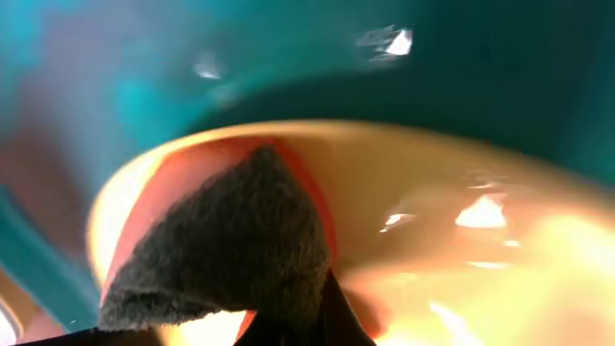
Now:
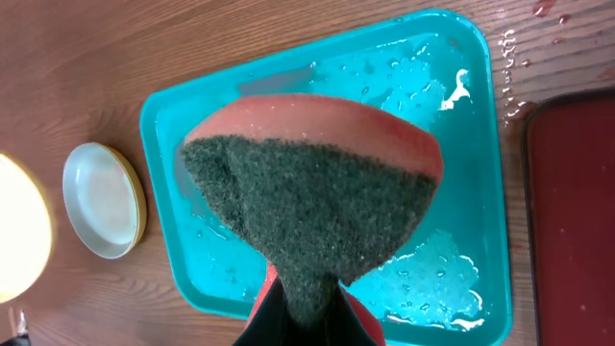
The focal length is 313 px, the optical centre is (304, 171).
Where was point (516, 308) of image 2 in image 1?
out of view
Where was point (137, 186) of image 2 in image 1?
out of view
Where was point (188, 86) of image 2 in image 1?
out of view
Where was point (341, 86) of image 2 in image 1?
out of view
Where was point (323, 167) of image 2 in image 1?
moved
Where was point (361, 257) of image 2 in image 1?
moved
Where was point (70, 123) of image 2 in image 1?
out of view
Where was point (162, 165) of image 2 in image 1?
out of view
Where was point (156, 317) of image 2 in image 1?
out of view
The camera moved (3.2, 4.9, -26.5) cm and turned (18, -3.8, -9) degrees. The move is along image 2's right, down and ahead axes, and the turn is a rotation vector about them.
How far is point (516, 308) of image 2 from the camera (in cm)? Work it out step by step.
In image 1: out of view, so can't triangulate
Depth: about 26.4 cm
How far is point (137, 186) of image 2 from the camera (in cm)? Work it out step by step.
In image 1: out of view, so can't triangulate
Depth: about 46.0 cm
